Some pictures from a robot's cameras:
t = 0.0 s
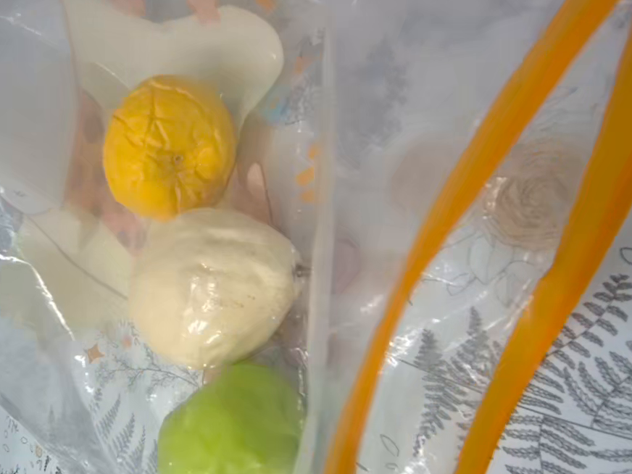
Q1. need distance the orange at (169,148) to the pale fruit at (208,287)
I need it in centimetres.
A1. 6.3 cm.

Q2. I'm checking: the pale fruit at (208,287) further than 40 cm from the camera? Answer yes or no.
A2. No.

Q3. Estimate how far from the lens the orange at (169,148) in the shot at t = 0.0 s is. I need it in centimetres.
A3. 21.9 cm.

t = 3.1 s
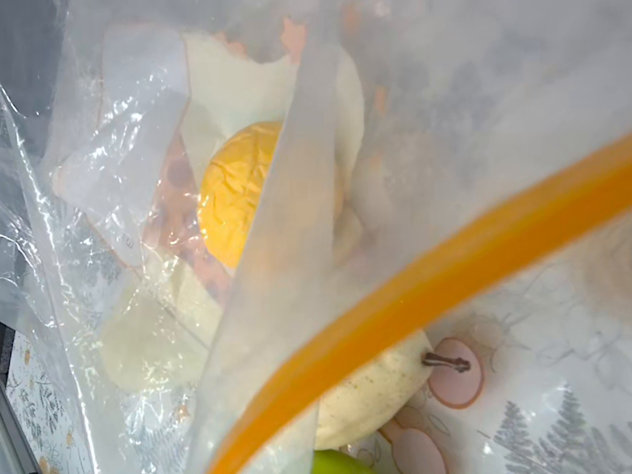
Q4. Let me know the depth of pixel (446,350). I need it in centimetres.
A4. 21.9 cm.

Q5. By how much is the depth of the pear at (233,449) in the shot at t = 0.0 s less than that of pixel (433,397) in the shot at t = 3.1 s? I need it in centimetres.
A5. 2.9 cm.

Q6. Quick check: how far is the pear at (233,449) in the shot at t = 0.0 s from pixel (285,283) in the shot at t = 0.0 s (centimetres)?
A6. 6.9 cm.

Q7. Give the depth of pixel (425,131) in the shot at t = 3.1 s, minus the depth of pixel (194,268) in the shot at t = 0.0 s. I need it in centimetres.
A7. 3.7 cm.

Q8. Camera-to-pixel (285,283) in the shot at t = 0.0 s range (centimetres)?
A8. 21.6 cm.

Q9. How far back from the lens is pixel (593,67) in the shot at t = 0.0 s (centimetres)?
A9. 21.2 cm.

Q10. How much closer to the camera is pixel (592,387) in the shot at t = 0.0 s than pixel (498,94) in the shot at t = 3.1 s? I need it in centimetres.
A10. 3.0 cm.

